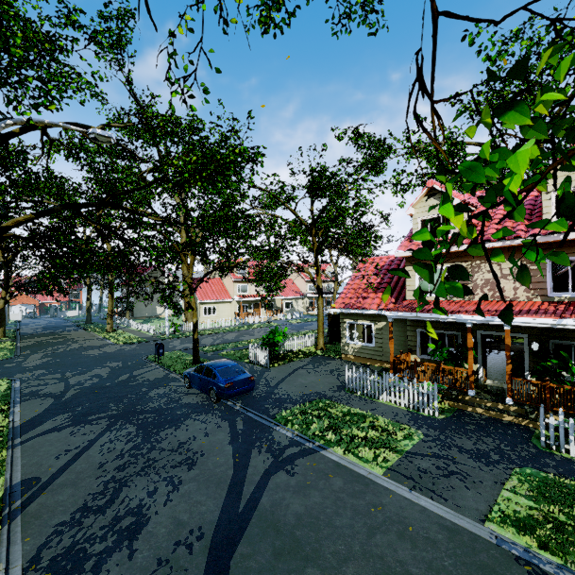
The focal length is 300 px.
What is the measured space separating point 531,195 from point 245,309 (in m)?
38.0

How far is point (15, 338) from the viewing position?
3461 cm

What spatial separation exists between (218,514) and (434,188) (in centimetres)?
1481

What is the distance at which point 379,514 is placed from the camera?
6.42 meters

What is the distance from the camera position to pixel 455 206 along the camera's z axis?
5.59 ft

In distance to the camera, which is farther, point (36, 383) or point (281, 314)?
point (281, 314)

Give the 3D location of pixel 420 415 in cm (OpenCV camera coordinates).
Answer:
(481, 464, 1089)

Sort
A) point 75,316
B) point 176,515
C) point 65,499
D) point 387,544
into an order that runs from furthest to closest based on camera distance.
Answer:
1. point 75,316
2. point 65,499
3. point 176,515
4. point 387,544

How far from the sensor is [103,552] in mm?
5666

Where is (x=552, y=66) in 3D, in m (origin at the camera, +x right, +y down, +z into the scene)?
(4.23, -3.52, 4.75)

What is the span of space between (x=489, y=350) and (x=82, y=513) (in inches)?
796

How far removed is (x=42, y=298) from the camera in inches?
2887

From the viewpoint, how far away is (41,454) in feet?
30.3

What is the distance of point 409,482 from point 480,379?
760cm

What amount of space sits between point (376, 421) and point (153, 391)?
1053cm

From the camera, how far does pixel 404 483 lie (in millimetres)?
7379

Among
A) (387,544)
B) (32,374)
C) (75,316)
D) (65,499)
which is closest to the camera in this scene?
(387,544)

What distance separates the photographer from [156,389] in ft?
49.4

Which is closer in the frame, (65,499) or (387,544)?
(387,544)

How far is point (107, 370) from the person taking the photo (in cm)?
1899

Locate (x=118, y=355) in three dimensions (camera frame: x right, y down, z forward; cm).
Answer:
(-1307, 527, 2352)

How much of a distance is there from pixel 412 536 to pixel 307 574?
218 centimetres

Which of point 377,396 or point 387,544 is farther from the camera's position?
point 377,396
